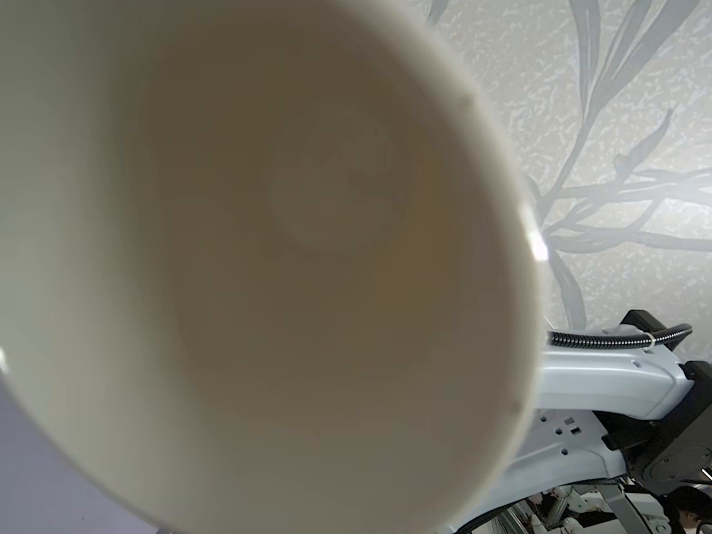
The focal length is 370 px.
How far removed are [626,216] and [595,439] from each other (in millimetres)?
414

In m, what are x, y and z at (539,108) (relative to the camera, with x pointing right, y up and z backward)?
(0.285, 0.237, -0.653)

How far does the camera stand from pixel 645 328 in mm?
384

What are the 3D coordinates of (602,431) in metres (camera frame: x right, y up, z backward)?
(0.226, -0.144, -0.390)

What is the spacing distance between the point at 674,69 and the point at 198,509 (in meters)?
0.804

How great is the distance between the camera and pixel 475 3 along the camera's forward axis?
24.92 inches

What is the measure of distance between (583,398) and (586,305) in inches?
16.69

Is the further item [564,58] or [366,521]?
[564,58]

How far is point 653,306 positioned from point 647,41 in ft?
1.247

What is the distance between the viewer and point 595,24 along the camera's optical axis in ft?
2.049

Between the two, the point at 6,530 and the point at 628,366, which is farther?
the point at 628,366

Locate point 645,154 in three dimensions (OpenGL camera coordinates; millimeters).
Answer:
(435, 161, -652)

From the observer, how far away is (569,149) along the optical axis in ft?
2.166

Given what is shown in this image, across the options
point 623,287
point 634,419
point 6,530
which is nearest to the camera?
point 6,530

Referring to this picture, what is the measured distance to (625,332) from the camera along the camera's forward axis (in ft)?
1.231

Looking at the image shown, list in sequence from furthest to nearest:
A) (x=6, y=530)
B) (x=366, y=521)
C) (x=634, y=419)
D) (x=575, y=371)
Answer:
(x=634, y=419) → (x=575, y=371) → (x=6, y=530) → (x=366, y=521)

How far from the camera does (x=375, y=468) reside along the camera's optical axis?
2.93 inches

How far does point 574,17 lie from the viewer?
2.051 feet

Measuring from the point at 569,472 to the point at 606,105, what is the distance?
20.33 inches

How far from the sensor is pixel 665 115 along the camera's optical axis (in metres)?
0.639

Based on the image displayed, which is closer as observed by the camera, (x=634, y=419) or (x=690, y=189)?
(x=634, y=419)

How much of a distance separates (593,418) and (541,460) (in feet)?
0.201

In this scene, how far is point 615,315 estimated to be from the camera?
2.304 feet
